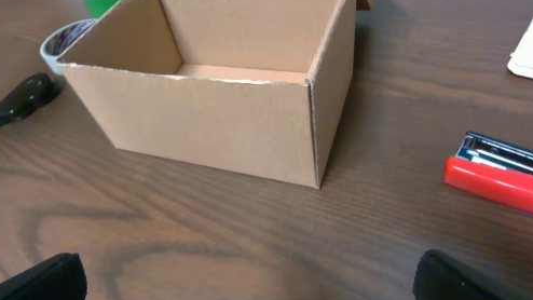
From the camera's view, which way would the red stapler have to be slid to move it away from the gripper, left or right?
right
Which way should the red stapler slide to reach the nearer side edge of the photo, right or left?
right
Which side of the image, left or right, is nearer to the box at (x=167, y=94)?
left
